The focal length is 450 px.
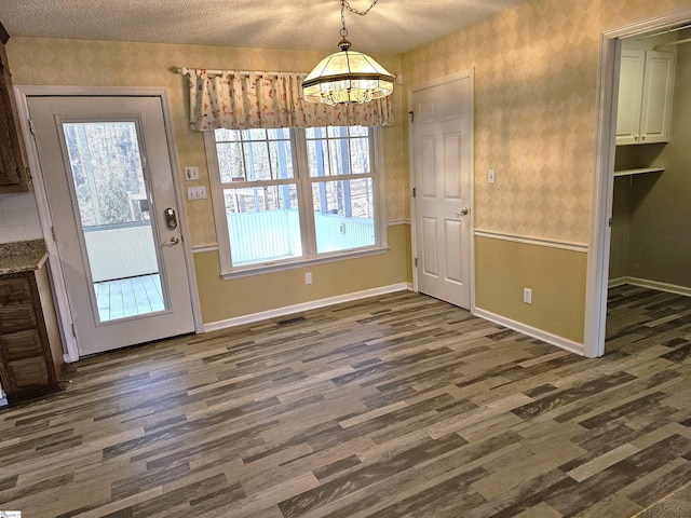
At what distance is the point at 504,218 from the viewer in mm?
3670

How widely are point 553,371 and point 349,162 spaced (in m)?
2.66

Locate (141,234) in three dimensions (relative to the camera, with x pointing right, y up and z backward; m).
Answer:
(-1.68, 0.20, -3.73)

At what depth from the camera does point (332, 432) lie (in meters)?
2.47

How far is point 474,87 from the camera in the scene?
12.3 ft

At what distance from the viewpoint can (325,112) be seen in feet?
13.7

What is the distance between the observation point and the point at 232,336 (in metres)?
3.96

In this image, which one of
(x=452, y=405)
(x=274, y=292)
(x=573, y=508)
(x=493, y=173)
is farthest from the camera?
(x=274, y=292)

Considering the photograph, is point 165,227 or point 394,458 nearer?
point 394,458

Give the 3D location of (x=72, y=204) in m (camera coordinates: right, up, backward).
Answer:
(-2.11, 0.42, -3.50)

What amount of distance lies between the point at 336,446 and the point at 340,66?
196 cm

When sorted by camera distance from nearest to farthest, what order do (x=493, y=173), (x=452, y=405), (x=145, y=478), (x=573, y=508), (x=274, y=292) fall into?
(x=573, y=508) → (x=145, y=478) → (x=452, y=405) → (x=493, y=173) → (x=274, y=292)

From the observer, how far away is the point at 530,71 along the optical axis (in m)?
3.25

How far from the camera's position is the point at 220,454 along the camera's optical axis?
2332 millimetres

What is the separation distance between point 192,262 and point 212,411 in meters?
1.58

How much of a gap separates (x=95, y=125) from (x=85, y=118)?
8 centimetres

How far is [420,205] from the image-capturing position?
4.63 metres

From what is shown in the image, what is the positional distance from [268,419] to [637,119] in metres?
4.06

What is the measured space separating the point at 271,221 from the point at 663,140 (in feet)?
12.4

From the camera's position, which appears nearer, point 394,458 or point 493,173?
point 394,458

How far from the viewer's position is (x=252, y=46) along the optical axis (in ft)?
12.7

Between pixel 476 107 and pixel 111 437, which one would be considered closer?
pixel 111 437

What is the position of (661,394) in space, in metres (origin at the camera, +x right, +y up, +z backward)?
(1.83, -0.79, -2.63)
